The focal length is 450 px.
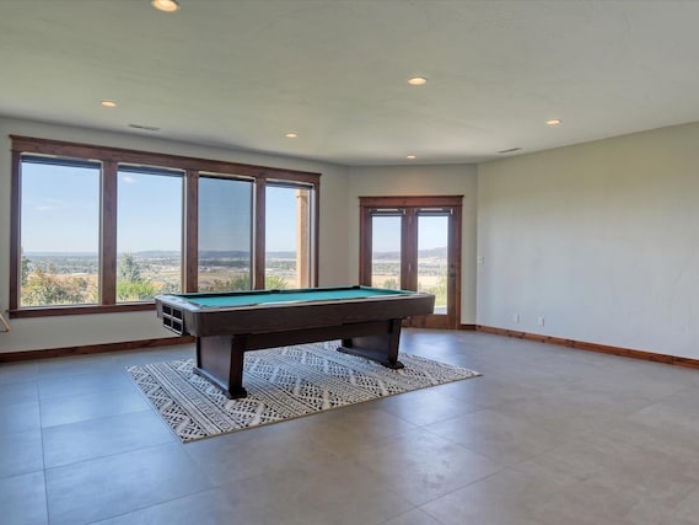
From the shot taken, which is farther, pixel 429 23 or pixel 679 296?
pixel 679 296

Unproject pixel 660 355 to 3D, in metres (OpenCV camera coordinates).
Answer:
(3.80, 1.14, 5.53)

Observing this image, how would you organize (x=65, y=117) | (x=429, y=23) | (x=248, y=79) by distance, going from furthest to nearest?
(x=65, y=117) → (x=248, y=79) → (x=429, y=23)

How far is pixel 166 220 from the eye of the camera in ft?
20.6

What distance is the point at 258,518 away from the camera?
2.20 metres

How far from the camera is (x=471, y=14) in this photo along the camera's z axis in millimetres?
2808

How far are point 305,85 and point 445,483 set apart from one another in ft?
11.1

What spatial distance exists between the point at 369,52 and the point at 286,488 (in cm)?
299

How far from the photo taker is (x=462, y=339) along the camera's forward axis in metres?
6.80

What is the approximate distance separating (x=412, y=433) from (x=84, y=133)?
5.24 m

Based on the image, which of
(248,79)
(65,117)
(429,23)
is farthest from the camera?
(65,117)

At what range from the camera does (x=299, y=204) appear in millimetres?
7575

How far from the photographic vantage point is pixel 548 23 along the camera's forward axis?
2922 millimetres

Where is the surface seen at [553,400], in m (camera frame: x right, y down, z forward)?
(1.82, 1.23, 4.03)

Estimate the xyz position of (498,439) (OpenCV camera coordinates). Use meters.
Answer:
(1.04, 1.24, 3.15)

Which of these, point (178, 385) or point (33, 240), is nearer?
point (178, 385)

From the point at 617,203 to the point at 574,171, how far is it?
0.76m

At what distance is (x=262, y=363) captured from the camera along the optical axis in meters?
5.18

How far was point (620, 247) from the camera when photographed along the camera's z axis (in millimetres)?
5886

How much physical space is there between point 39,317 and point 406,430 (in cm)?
463

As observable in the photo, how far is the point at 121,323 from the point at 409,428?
426 centimetres

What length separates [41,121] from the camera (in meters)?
5.28

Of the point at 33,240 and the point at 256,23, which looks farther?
the point at 33,240
